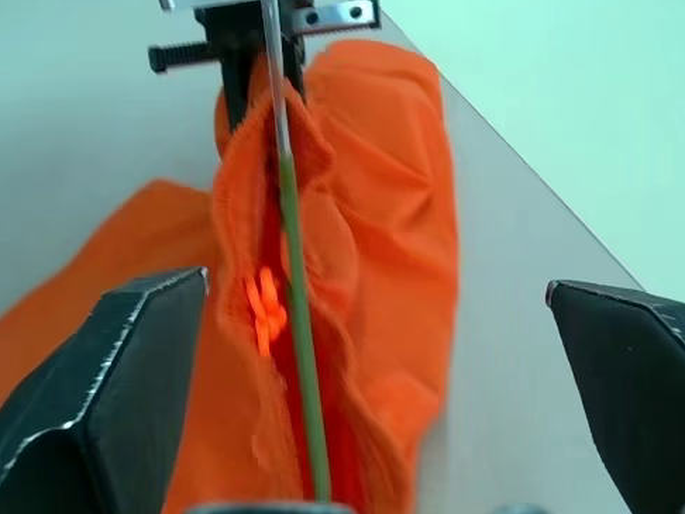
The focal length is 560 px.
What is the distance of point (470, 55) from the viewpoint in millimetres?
463

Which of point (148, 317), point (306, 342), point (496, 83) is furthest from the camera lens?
point (496, 83)

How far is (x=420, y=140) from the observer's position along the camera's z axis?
0.36m

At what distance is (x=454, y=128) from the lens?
0.44 metres

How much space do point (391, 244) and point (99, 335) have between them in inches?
10.25

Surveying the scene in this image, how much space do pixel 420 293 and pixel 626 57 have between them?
1.048ft

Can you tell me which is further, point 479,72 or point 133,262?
point 479,72

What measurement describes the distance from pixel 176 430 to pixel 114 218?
28.8 centimetres

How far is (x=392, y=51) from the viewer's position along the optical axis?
40.6cm

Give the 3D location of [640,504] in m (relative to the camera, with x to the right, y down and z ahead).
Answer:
(0.041, 0.034, 0.075)

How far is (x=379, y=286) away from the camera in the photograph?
0.31 meters

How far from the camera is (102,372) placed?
62mm

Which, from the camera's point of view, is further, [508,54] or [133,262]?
[508,54]

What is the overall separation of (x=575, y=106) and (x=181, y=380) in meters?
0.43

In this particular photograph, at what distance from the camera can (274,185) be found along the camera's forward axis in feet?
0.70

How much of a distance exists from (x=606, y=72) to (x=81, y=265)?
1.402ft

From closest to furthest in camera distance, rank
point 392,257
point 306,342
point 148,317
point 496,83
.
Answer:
point 148,317, point 306,342, point 392,257, point 496,83

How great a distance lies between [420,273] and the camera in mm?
320

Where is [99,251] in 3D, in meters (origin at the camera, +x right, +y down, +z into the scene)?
(-0.144, -0.003, 0.328)

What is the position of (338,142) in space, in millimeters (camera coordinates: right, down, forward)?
(-2, -73, 356)

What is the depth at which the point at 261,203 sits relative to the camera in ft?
0.68

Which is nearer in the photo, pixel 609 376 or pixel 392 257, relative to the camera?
pixel 609 376
